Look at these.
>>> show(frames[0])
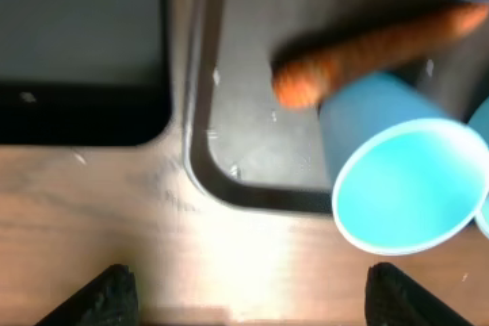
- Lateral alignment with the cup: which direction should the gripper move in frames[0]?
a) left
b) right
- b) right
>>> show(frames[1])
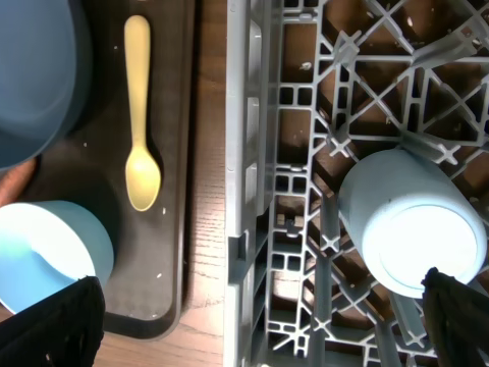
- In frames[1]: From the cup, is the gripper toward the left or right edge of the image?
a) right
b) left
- a) right
